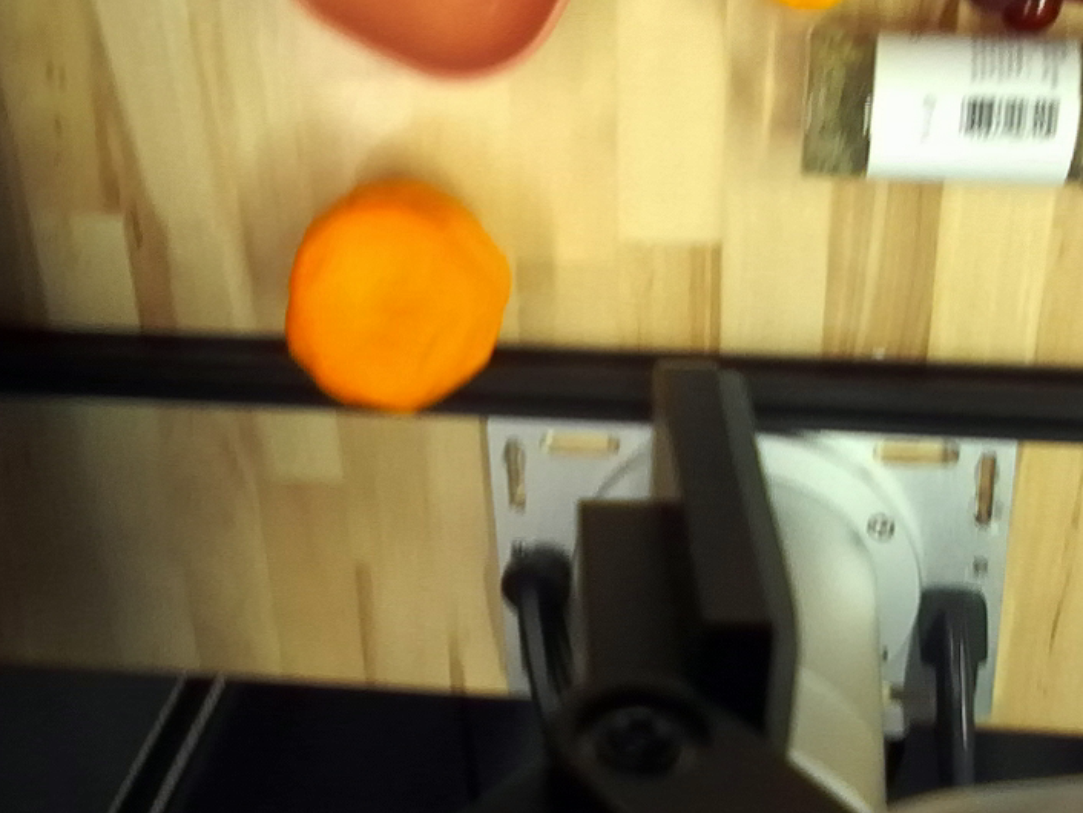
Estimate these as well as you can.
Seen from the camera, does reaching the spice jar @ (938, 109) from its right put the hand between the orange @ (396, 276) and the spice jar? no
Suppose something hits the spice jar on the side opposite the orange @ (396, 276). Does the spice jar move left or right in the image? left
If the photo were read like a map with north at the top, which of the spice jar or the orange @ (396, 276) would be further south? the orange
